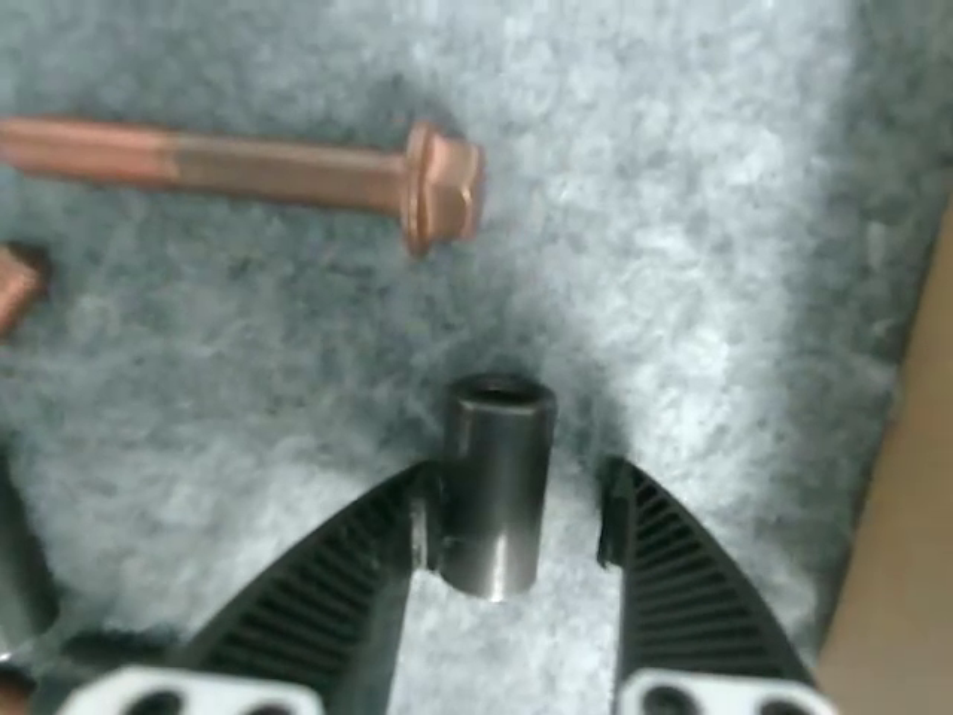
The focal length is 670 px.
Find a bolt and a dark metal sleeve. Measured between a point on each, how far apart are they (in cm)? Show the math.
Bolt: at (428, 186), depth ≈ 9.4 cm
Dark metal sleeve: at (501, 416), depth ≈ 10.1 cm
Difference across the image ≈ 3.4 cm
Depth difference = 10.1 − 9.4 = 0.7 cm
Distance = √(difference across the image² + depth difference²) = √(3.4² + 0.7²) = 3.5 cm
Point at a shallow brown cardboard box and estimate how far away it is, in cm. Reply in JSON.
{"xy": [888, 651], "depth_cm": 10.5}
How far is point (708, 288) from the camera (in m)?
0.110
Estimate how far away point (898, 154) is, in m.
0.104
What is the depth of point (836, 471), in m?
0.117
